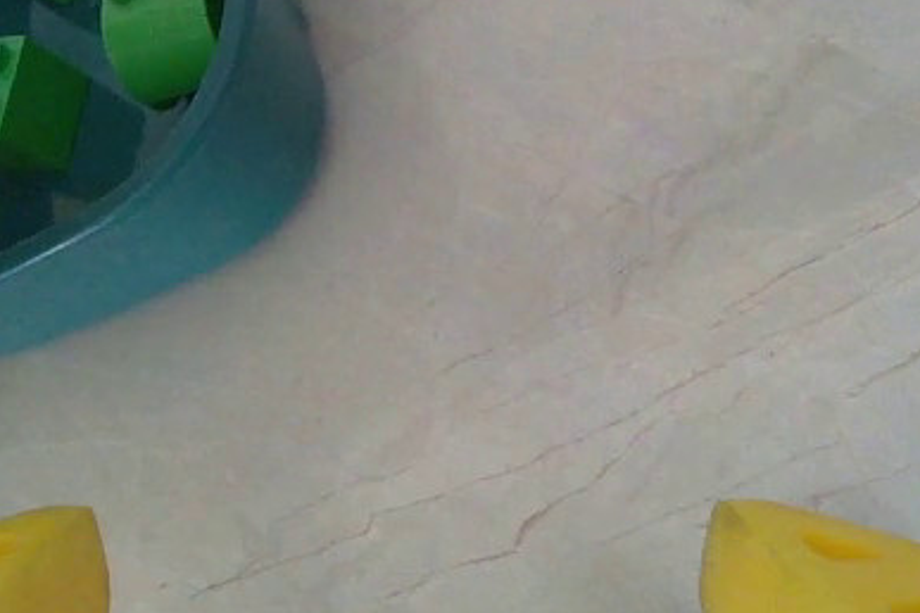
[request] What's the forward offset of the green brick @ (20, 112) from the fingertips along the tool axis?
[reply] 18.1cm
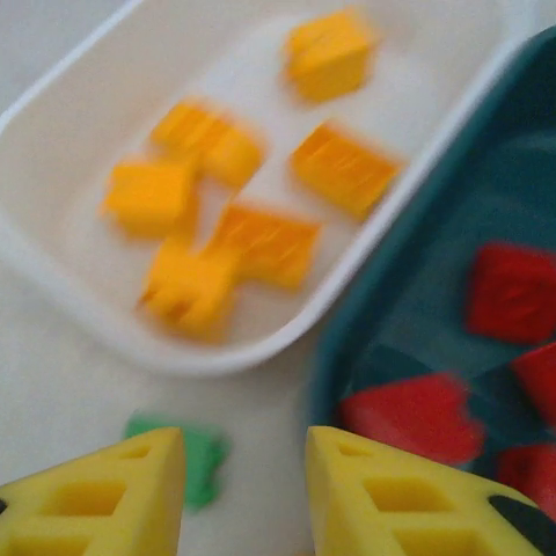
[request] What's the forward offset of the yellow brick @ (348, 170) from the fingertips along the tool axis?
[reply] 15.8cm
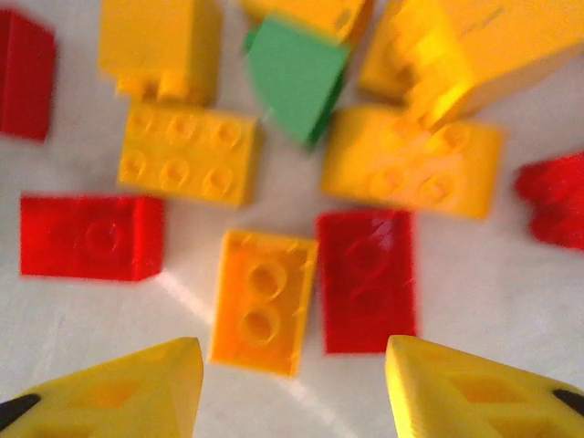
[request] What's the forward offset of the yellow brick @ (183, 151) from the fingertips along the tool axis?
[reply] 5.6cm
